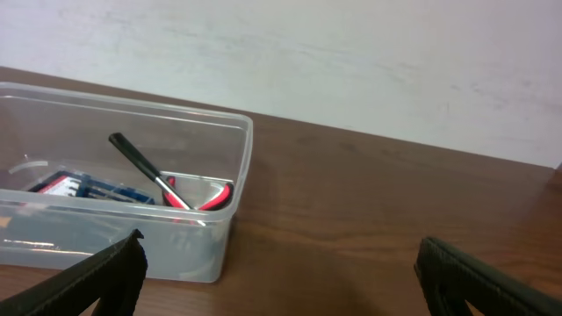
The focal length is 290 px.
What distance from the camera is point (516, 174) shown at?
1.843ft

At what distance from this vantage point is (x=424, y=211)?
41.2cm

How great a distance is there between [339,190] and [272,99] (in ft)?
0.788

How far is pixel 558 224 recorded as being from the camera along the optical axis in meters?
0.436

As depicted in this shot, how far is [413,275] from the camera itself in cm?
31.0

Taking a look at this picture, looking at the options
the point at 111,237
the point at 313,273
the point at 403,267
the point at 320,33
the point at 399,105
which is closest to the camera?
the point at 111,237

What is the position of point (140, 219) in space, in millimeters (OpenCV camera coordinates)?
(-102, 46, 210)

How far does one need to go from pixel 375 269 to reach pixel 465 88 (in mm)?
417

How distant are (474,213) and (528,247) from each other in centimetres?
7.1

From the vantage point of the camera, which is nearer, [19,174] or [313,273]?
[313,273]

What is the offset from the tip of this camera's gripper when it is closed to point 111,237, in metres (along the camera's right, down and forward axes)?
(-0.136, 0.031, 0.135)

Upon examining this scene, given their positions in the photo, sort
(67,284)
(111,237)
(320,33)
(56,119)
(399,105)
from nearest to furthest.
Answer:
1. (67,284)
2. (111,237)
3. (56,119)
4. (320,33)
5. (399,105)

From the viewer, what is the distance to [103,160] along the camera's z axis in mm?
370

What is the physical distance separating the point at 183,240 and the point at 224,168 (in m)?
0.170

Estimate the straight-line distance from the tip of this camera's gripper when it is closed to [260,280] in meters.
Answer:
0.203

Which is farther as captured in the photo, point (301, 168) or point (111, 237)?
point (301, 168)

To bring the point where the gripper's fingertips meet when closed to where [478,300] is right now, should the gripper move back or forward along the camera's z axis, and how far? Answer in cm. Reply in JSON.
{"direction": "back", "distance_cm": 2.8}

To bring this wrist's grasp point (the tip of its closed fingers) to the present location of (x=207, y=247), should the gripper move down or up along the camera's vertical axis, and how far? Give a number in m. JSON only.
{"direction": "down", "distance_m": 0.040}

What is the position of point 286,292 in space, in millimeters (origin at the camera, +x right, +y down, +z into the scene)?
(8, 129, 270)

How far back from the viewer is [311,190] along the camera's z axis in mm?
416

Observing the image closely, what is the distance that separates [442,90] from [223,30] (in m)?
0.424

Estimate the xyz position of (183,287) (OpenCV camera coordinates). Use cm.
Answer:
(-8.7, 11.9, 25.8)

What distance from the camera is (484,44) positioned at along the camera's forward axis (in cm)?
49.3

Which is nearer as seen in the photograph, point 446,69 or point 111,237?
point 111,237

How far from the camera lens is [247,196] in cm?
38.3

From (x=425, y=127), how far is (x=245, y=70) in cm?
37.9

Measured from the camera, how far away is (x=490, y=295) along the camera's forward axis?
0.064m
